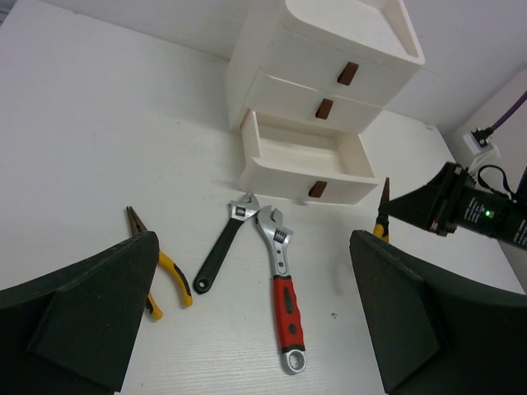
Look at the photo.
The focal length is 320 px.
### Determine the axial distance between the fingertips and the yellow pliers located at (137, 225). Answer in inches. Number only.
6.6

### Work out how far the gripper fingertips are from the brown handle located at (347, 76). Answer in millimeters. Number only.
448

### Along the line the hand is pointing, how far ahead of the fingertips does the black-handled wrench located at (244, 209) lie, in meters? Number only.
0.235

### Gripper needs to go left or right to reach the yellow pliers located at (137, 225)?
left

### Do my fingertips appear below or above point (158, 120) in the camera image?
below

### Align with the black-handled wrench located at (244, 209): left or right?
left

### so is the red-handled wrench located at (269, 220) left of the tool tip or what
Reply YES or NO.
NO

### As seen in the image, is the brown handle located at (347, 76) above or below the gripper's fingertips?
above

